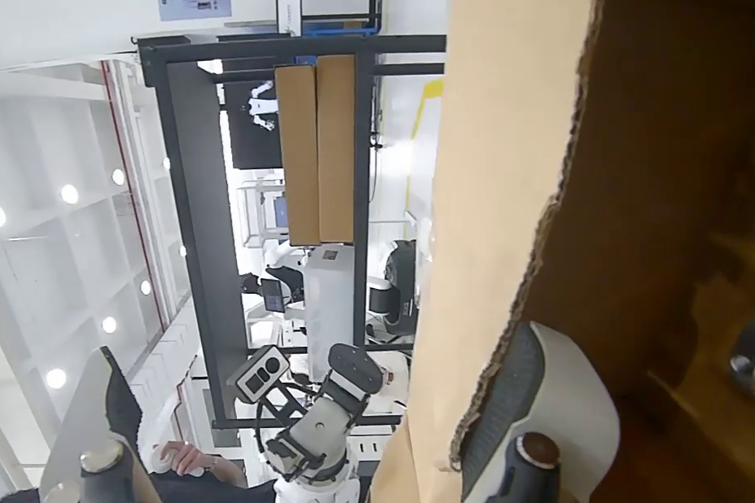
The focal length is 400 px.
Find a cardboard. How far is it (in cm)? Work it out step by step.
Pixel: (336, 73)
Opposite edges: (335, 55), (335, 242)
Span in the image = 242 − 55 = 187 px
Real span ≈ 29.3 cm
Depth = focal length × real span / span in the image = 400 × 29.3 / 187 = 62.7 cm
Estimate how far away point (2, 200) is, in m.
3.662
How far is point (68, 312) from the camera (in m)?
4.285
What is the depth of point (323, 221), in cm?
69.1
